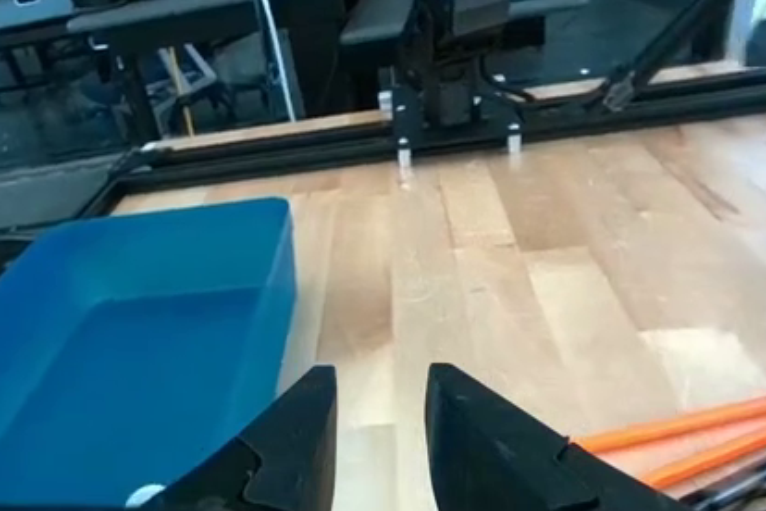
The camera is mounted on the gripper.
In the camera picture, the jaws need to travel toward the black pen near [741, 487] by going down.
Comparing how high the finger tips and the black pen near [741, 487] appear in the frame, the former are higher.
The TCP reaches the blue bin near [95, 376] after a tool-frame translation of 16 cm to the left, 13 cm down and 25 cm forward.
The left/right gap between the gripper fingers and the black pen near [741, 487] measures 16 cm to the right.
